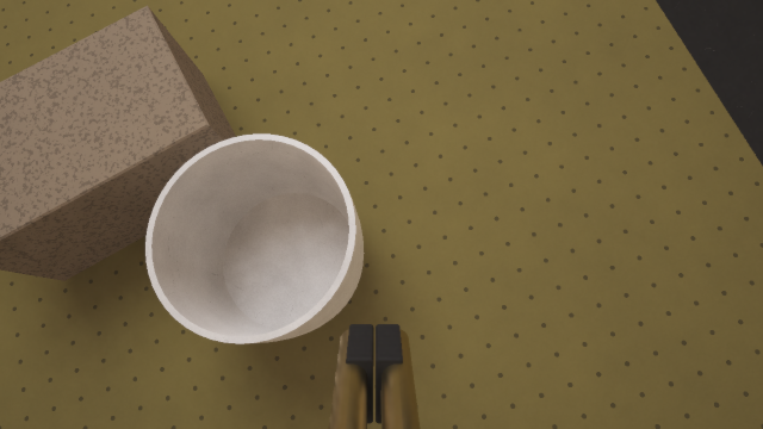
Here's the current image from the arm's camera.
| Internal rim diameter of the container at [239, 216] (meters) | 0.076 m |
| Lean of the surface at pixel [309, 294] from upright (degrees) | 90 degrees |
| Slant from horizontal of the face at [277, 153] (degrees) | 89 degrees |
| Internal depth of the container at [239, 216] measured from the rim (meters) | 0.057 m |
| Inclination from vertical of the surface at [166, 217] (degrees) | 0 degrees |
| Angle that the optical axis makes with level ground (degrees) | 74 degrees |
